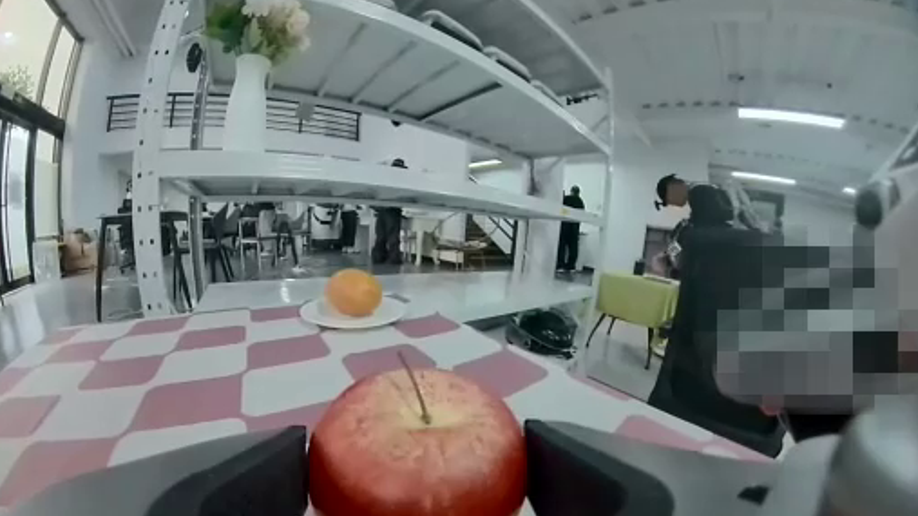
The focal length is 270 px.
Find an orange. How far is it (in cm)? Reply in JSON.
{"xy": [355, 292], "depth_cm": 36.1}
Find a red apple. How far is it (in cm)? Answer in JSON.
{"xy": [415, 500], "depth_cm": 5.9}
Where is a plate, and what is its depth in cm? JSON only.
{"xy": [314, 310], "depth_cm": 38.0}
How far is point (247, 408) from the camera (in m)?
0.18
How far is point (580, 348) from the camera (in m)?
1.78
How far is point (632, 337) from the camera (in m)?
2.72
